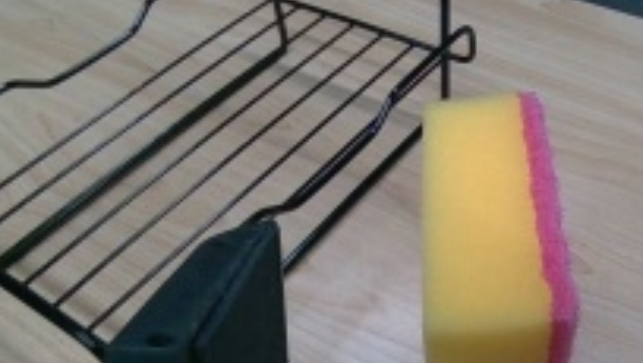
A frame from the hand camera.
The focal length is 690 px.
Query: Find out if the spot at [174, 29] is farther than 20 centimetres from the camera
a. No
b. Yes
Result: b. Yes
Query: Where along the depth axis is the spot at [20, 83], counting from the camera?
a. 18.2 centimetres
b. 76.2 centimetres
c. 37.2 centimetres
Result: c. 37.2 centimetres
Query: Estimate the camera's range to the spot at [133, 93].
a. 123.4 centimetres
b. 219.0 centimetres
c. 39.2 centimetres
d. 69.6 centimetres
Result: c. 39.2 centimetres
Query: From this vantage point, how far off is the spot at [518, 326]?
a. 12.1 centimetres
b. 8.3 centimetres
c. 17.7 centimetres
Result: a. 12.1 centimetres
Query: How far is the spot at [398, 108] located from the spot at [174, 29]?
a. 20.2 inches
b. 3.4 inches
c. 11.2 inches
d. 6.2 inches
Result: d. 6.2 inches
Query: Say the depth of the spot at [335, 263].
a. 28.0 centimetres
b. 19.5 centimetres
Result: a. 28.0 centimetres
